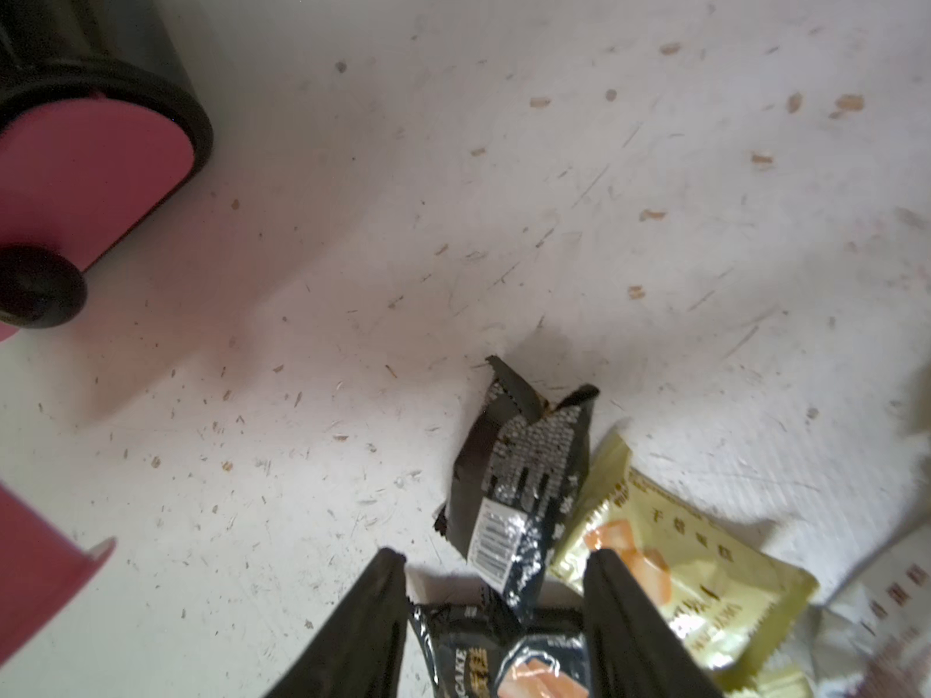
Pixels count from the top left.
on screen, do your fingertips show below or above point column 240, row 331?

Below

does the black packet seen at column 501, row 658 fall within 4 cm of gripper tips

No

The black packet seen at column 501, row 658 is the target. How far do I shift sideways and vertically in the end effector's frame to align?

Right: 0.1 cm and down: 7.4 cm

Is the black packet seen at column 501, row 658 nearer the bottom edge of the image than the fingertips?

Yes

